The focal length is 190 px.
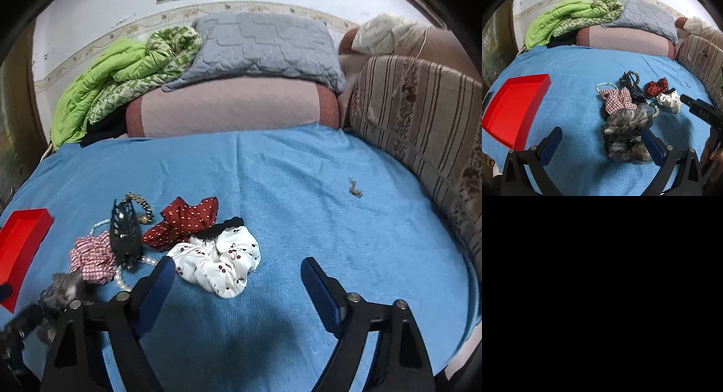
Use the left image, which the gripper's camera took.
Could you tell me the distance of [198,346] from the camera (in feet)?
0.41

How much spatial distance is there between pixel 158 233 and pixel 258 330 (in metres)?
0.14

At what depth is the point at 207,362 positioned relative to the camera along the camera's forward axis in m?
0.12

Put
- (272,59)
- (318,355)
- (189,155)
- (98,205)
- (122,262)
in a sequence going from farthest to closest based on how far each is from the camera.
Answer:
1. (272,59)
2. (189,155)
3. (98,205)
4. (122,262)
5. (318,355)

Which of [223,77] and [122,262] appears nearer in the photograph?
[122,262]

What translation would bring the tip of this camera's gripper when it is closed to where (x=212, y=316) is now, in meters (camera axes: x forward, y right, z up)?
(0.021, -0.024, -0.065)

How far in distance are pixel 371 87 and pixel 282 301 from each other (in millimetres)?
641

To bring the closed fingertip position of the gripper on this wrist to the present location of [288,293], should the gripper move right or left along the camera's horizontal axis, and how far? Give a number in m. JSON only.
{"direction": "right", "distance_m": 0.049}

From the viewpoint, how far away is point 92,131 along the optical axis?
1.799 ft

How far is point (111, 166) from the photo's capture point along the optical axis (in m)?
0.40

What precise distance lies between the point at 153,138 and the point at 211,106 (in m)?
0.23

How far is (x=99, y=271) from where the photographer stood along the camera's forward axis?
0.15 m

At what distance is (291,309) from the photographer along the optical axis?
15.2 cm

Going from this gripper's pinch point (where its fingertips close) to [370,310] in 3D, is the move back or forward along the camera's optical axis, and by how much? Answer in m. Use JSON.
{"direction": "back", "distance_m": 0.074}

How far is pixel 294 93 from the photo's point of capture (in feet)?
1.69

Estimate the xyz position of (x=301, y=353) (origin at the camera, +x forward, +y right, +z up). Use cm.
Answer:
(11.5, 5.6, -12.7)

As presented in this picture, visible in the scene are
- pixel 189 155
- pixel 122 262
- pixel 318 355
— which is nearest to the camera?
pixel 318 355

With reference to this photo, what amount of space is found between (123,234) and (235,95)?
20.57 inches

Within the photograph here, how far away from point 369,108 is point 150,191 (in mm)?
648

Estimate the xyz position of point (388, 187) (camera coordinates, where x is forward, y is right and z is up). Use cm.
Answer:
(29.4, 31.8, 4.2)

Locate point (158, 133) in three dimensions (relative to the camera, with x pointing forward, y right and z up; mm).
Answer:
(565, -275, 257)

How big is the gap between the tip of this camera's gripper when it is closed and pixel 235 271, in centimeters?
3.5

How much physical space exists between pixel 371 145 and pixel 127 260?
2.159 feet

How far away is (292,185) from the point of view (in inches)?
11.98

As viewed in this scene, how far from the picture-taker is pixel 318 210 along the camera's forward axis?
25.6cm

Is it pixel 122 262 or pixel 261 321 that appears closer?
pixel 261 321
